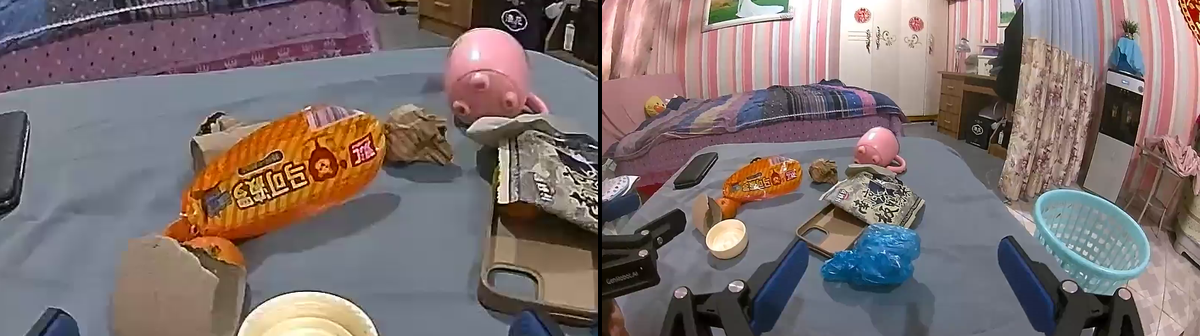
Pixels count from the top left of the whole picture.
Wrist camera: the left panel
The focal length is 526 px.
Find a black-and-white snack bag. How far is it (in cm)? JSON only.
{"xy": [576, 179], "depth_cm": 30.0}
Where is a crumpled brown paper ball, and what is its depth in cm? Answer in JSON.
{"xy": [419, 133], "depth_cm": 36.9}
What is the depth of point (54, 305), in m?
0.263
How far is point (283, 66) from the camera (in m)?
0.563
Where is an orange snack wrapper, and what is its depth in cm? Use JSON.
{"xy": [282, 175], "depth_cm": 32.9}
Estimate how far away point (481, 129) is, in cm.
37.2
